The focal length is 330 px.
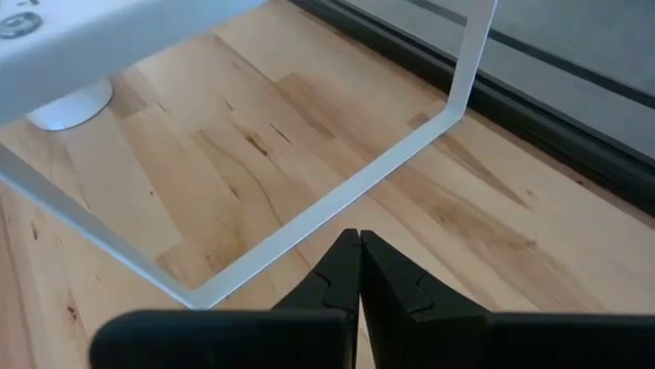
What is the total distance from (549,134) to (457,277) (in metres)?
0.118

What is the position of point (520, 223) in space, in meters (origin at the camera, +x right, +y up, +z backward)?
(0.117, -0.023, -0.201)

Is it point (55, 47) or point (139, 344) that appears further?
point (55, 47)

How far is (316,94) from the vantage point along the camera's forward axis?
28.7 cm

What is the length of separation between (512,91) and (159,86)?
30.5cm

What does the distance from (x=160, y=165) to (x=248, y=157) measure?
69 mm

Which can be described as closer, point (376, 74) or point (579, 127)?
point (579, 127)

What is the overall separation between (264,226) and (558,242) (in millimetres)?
177

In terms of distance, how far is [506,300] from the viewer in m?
0.177

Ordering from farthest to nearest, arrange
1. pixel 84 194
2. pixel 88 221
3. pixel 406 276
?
pixel 84 194
pixel 88 221
pixel 406 276

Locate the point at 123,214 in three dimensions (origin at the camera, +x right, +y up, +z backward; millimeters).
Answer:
(-143, -20, -233)

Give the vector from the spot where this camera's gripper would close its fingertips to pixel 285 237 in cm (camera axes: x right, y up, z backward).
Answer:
(-3.7, -1.3, -10.1)

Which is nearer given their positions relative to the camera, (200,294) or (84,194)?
(200,294)

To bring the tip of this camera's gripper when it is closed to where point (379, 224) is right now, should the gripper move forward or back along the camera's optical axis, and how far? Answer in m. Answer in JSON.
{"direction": "forward", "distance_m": 0.101}

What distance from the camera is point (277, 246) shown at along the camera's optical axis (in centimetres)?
20.6

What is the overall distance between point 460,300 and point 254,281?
6.05 inches

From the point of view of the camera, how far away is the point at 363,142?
0.250m

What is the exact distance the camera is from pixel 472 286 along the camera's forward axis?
0.183 m

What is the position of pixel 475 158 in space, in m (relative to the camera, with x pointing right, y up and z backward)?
(0.103, 0.020, -0.232)

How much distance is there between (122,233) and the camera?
0.224 m

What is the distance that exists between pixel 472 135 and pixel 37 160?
0.347m

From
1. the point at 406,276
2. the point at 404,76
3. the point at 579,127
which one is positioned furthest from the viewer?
the point at 404,76

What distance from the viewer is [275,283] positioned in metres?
0.194

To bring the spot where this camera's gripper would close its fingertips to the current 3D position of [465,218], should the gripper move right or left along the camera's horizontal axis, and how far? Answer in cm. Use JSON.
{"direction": "right", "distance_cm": 7.5}

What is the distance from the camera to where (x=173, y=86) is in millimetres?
313

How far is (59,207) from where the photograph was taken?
0.335ft

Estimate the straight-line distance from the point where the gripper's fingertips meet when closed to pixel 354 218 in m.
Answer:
0.104
